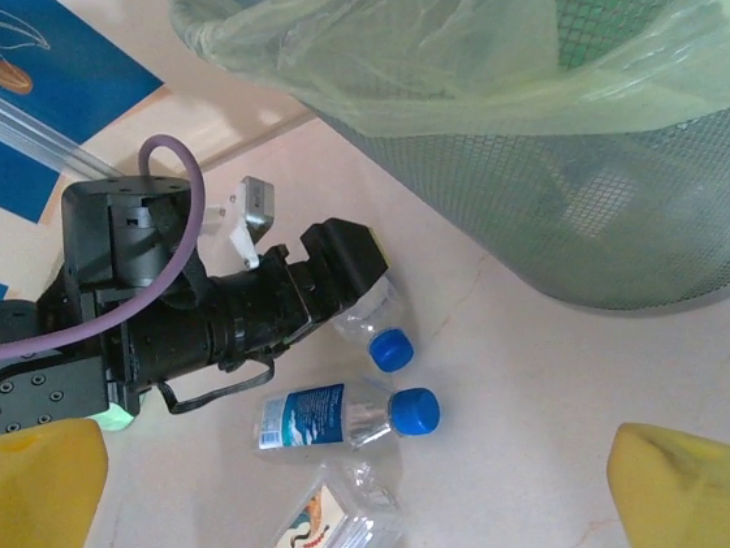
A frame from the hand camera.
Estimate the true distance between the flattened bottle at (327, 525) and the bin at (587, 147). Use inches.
10.4 inches
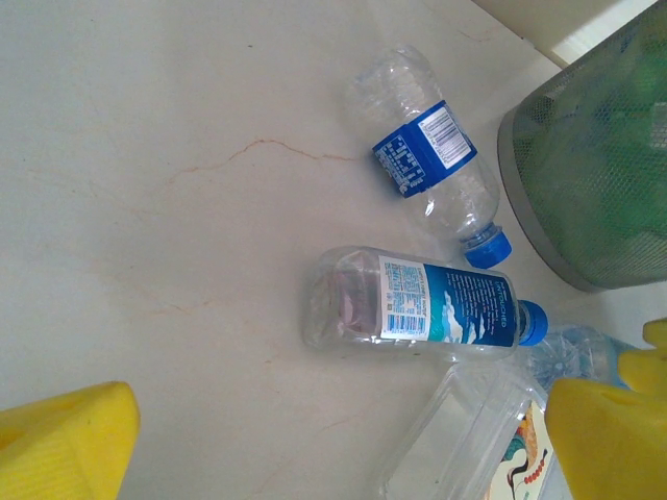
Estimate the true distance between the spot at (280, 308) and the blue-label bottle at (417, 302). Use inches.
2.8 inches
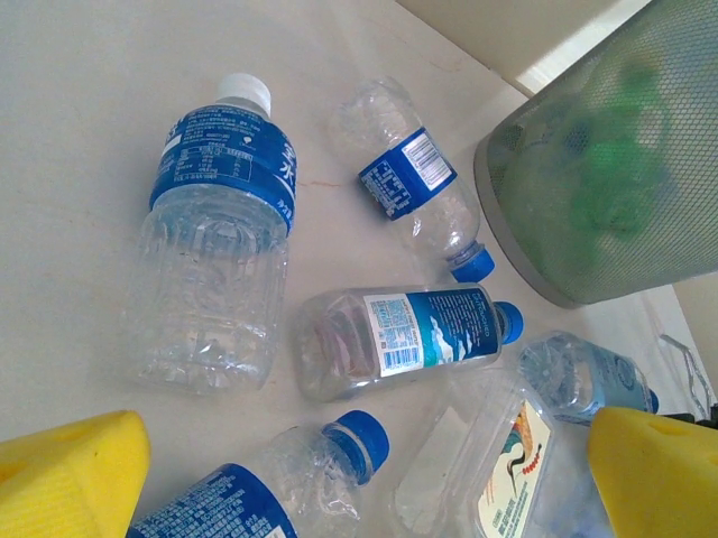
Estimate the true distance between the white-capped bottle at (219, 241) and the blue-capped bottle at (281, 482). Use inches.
3.6 inches
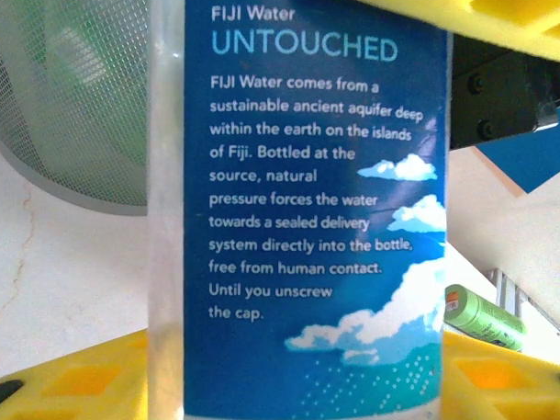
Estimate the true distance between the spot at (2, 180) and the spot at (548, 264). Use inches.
29.5 inches
